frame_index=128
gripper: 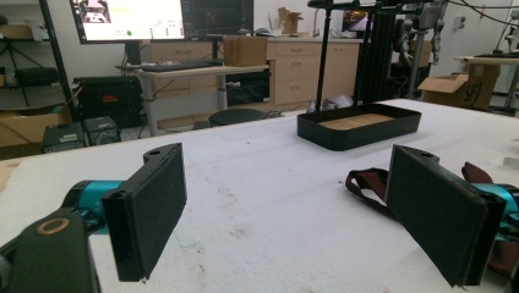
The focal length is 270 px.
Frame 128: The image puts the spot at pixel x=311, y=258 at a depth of 182 millimeters.
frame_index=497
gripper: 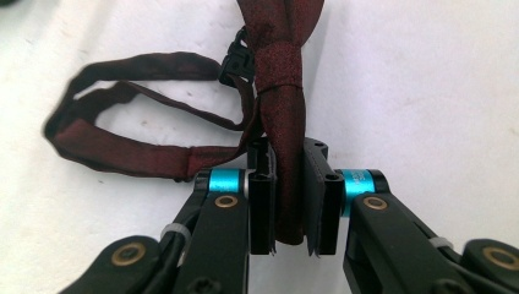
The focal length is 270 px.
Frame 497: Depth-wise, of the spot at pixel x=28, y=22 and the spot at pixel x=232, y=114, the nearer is the spot at pixel x=232, y=114.
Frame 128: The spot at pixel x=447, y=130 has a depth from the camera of 447 millimeters.
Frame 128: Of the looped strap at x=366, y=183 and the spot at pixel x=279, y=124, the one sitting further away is the spot at pixel x=279, y=124.
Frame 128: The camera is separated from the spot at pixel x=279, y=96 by 3048 millimeters.
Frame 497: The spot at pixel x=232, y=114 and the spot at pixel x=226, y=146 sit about 19 millimeters from each other.
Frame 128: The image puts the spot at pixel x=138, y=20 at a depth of 1500 millimeters.
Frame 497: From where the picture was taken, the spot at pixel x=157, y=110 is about 140 millimeters away.
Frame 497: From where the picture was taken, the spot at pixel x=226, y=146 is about 125 millimeters away.
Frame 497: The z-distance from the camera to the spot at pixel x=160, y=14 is 150 millimeters.
